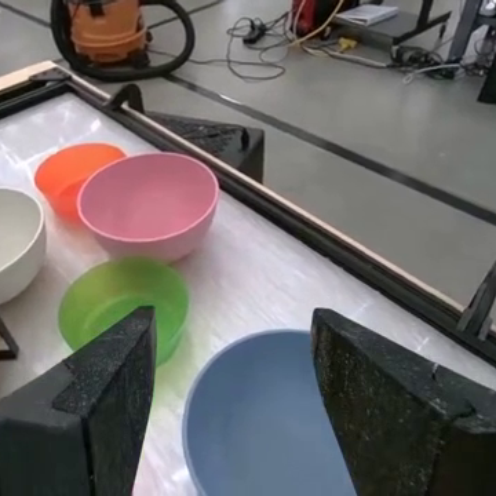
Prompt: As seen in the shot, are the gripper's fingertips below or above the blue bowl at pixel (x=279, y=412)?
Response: above

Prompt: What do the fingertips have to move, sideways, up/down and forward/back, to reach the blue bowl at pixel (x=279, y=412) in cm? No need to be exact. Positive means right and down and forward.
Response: 5, 18, 18

